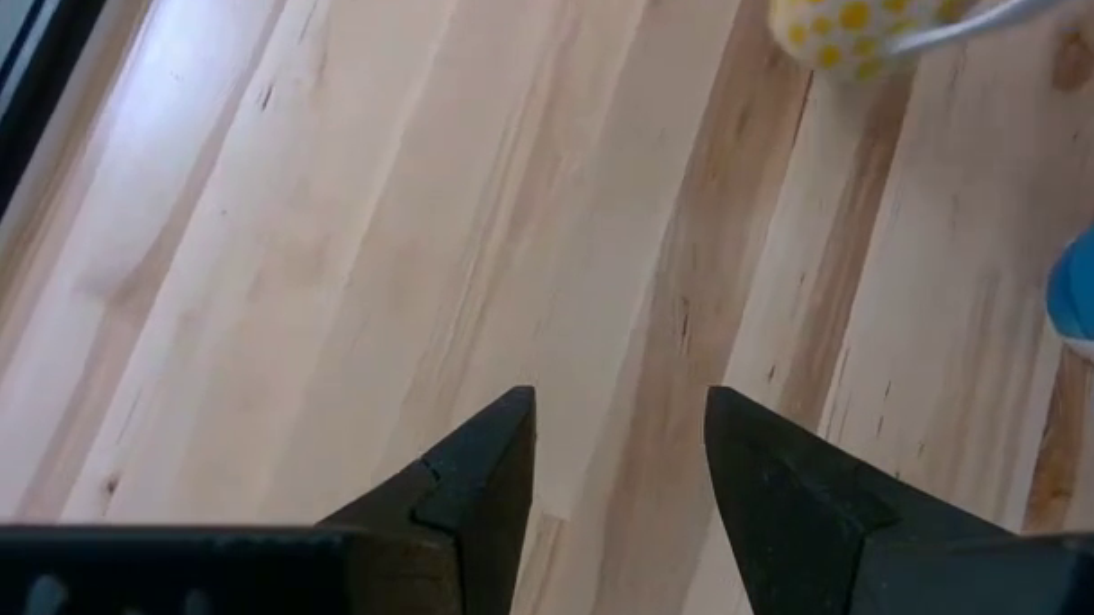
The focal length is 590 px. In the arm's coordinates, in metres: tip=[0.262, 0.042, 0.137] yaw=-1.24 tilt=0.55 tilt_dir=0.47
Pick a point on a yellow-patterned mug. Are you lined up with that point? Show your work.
Yellow-patterned mug: pixel (846, 26)
Going straight down, the gripper lands at: (630, 423)
Error right in the image ≈ 0.087 m
Error up in the image ≈ 0.152 m
Image right, in the arm's axes = (cos(yaw), sin(yaw)) = (cos(-1.24), sin(-1.24)) = (0.325, -0.946)
Image up, in the arm's axes = (-sin(yaw), cos(yaw)) = (0.946, 0.325)
Move = error right * image right + error up * image up = 0.087 * (0.325, -0.946) + 0.152 * (0.946, 0.325) = (0.172, -0.033) m
New position = tip + move = (0.262, 0.042) + (0.172, -0.033) = (0.434, 0.009) m
Length of the move = sqrt(0.172^2 + (-0.033)^2) = 0.175 m
Lined up (within 0.02 m)? 0.175 >= 0.02, so no
